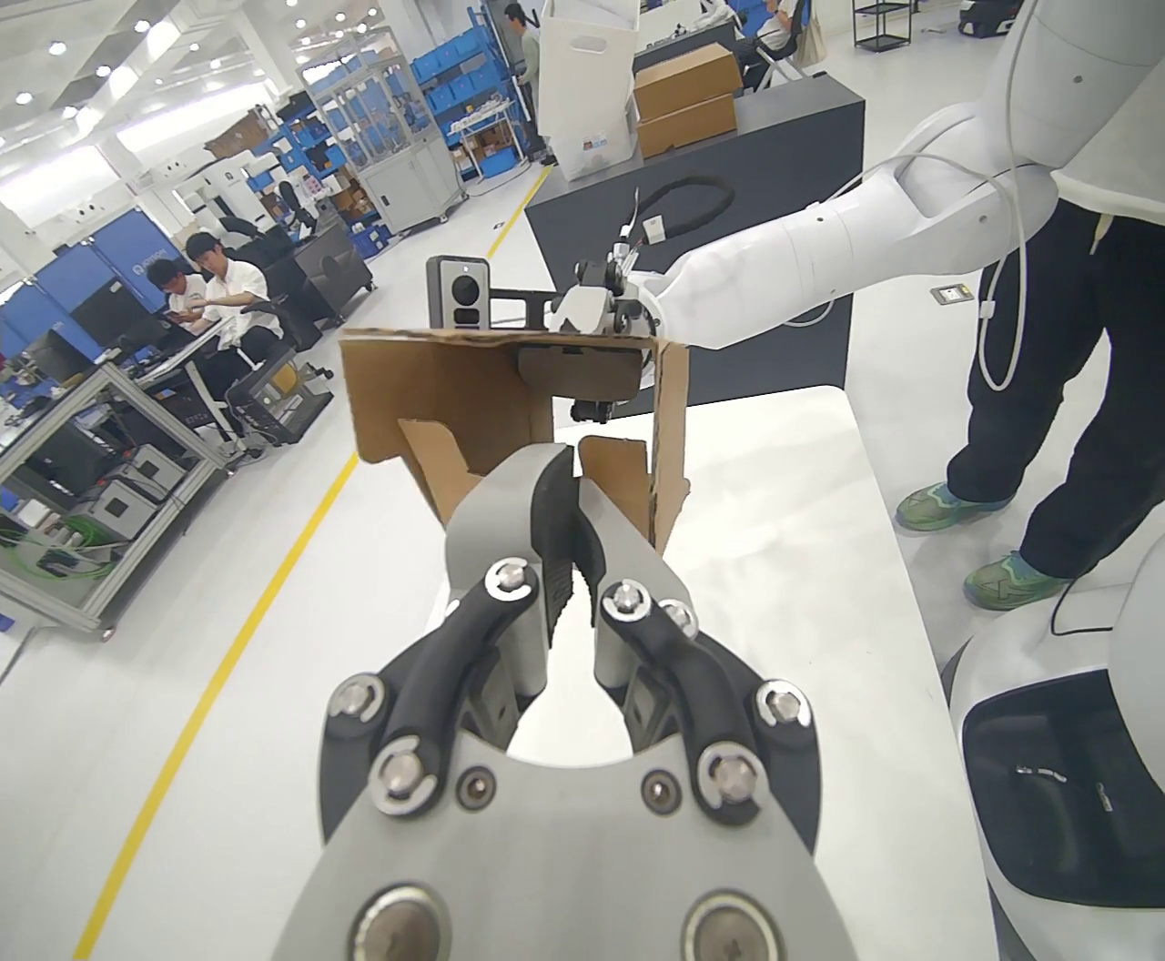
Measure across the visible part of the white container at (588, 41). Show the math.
Real span ~ 20.2 cm
Opposite edges: (540, 88), (632, 90)
Apparent span = sqrt((632 - 540)**2 + (90 - 88)**2) = 92 px
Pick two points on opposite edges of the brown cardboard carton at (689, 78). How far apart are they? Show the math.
Real span ~ 20.7 cm
Opposite edges: (635, 97), (735, 63)
Apparent span = sqrt((735 - 635)**2 + (97 - 63)**2) = 106 px
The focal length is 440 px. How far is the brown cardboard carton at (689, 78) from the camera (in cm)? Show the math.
Distance from the camera = focal length * real span / apparent span = 440 * 20.7 / 106 = 85.9 cm
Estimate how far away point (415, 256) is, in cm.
473.0
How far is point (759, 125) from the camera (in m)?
0.857
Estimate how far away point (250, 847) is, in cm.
118.2
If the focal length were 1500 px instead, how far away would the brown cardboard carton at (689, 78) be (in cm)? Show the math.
Distance from the camera = focal length * real span / apparent span = 1500 * 20.7 / 106 = 292.9 cm
